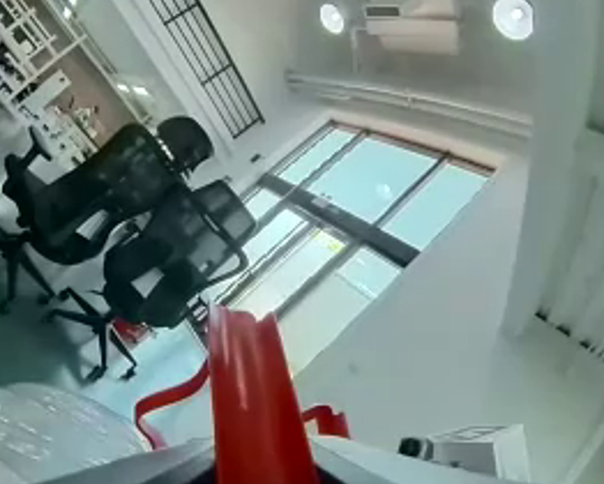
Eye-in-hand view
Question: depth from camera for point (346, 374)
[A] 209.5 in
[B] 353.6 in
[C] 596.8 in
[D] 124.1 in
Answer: [D]

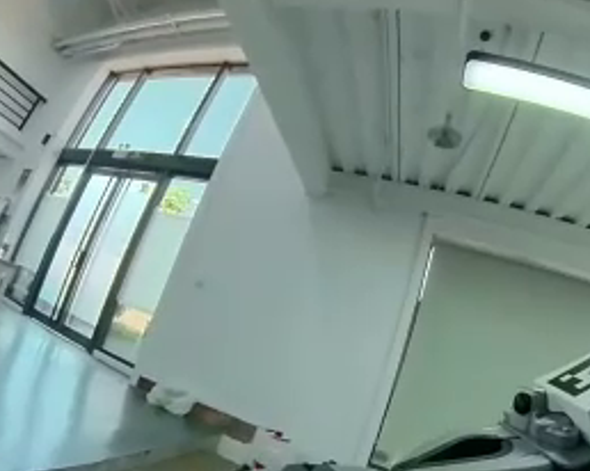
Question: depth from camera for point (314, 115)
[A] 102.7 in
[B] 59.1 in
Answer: [A]

